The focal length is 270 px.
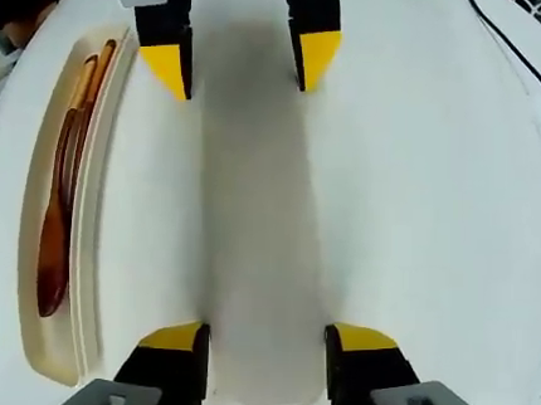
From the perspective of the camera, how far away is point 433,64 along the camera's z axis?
164mm

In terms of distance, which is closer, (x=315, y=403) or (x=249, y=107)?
(x=315, y=403)

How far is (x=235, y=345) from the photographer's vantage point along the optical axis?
118 millimetres

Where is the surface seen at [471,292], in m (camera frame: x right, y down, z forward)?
(0.126, 0.056, 0.124)

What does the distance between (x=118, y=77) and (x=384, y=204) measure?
185 mm

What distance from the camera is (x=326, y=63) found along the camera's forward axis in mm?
125

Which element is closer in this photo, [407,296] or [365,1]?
[407,296]

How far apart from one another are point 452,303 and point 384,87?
0.145m

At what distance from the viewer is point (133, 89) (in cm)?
15.2

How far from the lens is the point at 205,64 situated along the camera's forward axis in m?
0.156

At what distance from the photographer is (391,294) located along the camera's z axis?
0.124m

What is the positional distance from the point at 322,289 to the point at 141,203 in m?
0.106

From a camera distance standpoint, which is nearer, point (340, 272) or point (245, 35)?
point (340, 272)

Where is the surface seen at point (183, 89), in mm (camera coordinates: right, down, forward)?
(-48, -63, 133)

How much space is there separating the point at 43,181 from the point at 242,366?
0.169m

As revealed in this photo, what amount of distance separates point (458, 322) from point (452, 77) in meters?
0.184

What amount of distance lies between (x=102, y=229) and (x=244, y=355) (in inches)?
4.10

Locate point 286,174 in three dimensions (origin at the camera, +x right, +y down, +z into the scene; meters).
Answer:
(0.008, -0.015, 0.139)

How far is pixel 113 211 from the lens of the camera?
0.132 m

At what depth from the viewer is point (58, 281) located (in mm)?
110

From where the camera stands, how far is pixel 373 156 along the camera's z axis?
0.466 ft
